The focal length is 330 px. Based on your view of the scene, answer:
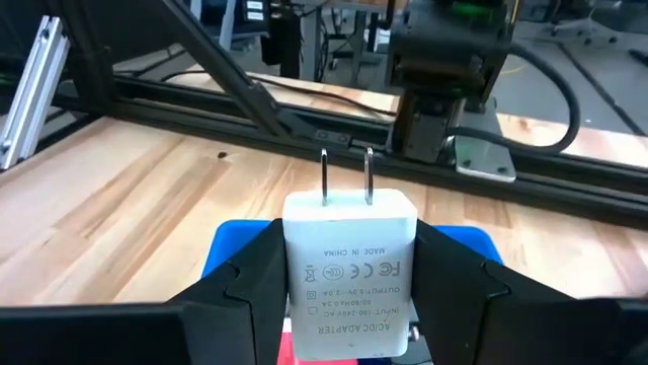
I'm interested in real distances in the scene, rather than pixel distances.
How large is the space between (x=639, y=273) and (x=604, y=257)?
0.068ft

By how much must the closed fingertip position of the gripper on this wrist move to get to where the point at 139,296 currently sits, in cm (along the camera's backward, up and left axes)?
(-9.9, -5.6, 12.6)

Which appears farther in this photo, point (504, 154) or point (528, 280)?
point (504, 154)

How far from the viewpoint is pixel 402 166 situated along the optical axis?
0.303 meters

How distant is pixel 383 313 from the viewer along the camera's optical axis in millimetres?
93

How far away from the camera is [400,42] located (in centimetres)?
23.3

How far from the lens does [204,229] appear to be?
256mm

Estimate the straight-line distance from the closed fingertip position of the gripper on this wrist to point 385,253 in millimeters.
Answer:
22

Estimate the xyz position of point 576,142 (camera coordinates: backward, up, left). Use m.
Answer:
(-0.376, 0.043, -0.294)

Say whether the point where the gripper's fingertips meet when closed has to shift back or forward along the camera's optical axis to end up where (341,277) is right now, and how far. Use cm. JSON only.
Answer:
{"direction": "back", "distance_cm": 2.0}

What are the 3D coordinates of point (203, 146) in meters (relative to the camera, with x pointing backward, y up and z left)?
(-0.346, 0.035, 0.124)

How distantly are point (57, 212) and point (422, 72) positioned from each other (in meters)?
0.308

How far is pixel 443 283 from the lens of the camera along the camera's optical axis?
0.250 ft

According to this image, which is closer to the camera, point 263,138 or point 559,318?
point 559,318

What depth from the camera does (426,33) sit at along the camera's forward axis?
22.5 centimetres

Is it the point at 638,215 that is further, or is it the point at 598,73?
the point at 598,73

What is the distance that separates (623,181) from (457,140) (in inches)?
5.86

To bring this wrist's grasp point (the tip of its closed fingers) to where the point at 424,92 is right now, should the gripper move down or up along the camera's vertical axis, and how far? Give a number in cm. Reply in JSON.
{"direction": "up", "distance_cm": 8.8}

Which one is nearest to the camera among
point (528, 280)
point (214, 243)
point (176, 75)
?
point (528, 280)

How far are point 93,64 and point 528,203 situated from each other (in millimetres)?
449

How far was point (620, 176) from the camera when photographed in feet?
0.983

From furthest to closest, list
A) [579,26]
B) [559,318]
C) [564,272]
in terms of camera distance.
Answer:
1. [579,26]
2. [564,272]
3. [559,318]

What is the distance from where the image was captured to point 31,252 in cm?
23.0

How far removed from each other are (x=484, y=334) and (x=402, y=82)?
9.13 inches

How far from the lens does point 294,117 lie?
0.323m

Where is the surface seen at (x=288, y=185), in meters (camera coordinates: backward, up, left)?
(-0.302, -0.005, 0.030)

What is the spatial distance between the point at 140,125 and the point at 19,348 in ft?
1.270
